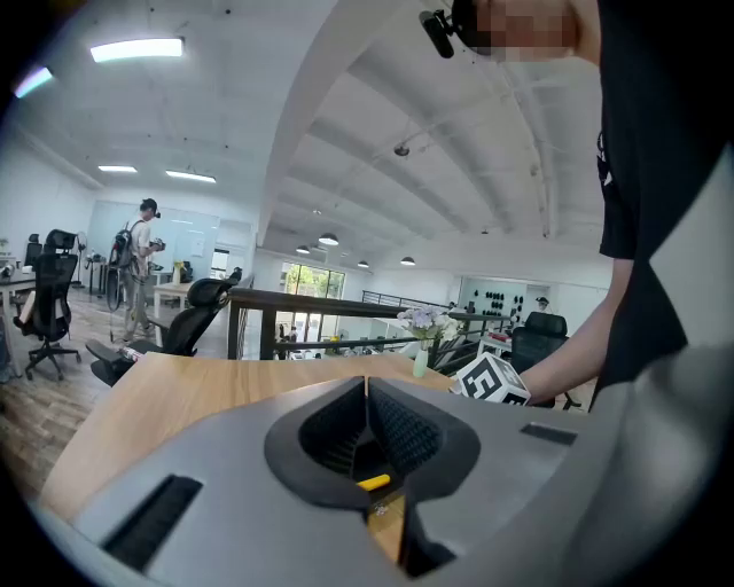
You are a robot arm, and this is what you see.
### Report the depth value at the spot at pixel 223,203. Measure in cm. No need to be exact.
It's 342 centimeters away.

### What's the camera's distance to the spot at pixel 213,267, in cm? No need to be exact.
I'd say 379 centimeters.

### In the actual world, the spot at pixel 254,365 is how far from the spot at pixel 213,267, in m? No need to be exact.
About 5.06 meters, straight-line.

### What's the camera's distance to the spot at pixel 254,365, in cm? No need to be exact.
I'd say 55 centimeters.

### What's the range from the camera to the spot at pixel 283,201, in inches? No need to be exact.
It's 176 inches away.

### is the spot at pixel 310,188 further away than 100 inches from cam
yep

